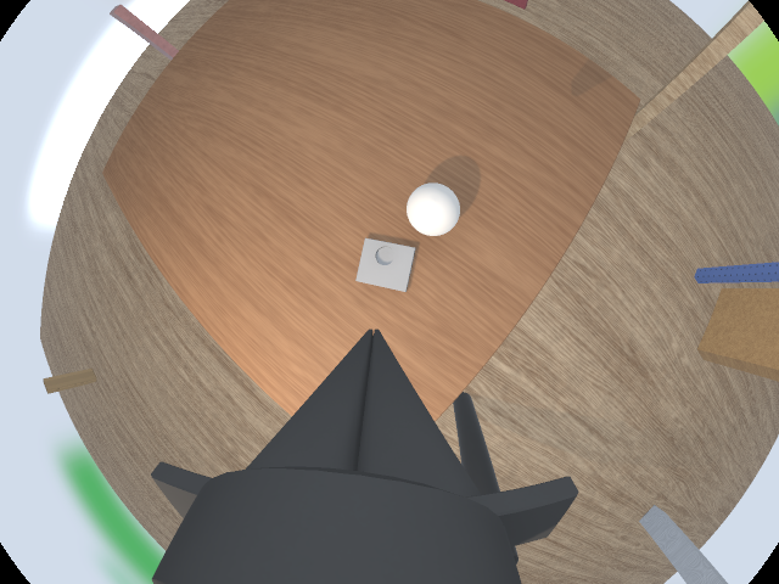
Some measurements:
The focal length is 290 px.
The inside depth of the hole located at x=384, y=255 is 0.2 inches.
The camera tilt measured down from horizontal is 81°.
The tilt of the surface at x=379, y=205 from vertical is 90°.
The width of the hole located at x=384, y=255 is 1.0 inches.
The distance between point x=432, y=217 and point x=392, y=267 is 3.6 inches.
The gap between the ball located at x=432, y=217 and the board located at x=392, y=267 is 0.9 inches.
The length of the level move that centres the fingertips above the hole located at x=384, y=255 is 3.0 inches.
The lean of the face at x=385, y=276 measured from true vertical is 90°.
